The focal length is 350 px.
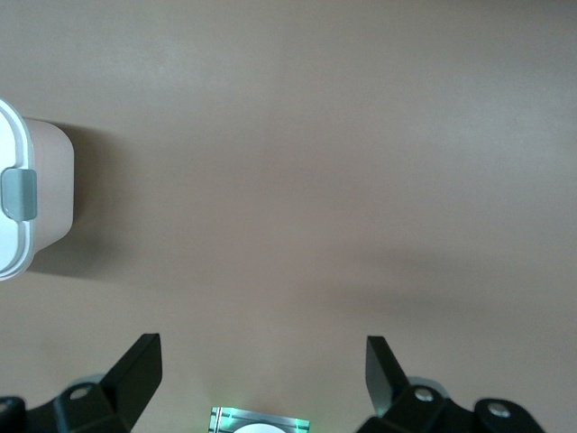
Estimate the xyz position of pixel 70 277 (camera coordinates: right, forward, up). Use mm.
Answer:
(-395, 621, -107)

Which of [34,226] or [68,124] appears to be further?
[68,124]

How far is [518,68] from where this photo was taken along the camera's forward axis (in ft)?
1.789

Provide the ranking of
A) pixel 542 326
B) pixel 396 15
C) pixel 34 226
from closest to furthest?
pixel 34 226, pixel 396 15, pixel 542 326

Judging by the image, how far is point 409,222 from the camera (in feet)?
1.963

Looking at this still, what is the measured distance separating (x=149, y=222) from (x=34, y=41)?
1.073 ft

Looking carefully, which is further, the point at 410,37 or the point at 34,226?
the point at 410,37

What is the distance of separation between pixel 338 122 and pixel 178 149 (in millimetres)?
265

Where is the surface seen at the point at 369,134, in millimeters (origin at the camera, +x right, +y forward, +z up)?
(128, 568, 135)

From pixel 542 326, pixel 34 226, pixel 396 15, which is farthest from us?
pixel 542 326

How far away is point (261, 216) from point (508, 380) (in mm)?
568

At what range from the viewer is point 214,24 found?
21.02 inches

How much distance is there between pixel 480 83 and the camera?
0.550m

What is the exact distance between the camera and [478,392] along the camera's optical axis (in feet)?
2.191

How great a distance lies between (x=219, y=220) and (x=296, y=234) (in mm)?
134

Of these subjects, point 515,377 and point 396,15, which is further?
point 515,377

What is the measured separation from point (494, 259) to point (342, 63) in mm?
426

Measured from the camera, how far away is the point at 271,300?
629 mm

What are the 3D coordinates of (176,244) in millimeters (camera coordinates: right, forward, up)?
(-200, 608, -47)

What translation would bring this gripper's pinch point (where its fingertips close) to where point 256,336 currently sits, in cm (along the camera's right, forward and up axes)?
(-5.3, 48.0, -15.8)

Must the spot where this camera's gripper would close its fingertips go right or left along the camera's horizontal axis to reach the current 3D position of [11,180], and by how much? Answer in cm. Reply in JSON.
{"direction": "left", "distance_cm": 32.9}

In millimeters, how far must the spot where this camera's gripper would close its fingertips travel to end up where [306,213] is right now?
438

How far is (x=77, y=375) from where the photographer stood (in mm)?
663

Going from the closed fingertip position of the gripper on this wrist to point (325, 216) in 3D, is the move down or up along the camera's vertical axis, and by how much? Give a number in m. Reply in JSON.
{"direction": "up", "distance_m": 0.061}

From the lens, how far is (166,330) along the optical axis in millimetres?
642

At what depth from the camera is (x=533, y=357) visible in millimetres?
651

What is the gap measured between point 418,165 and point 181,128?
0.394 metres
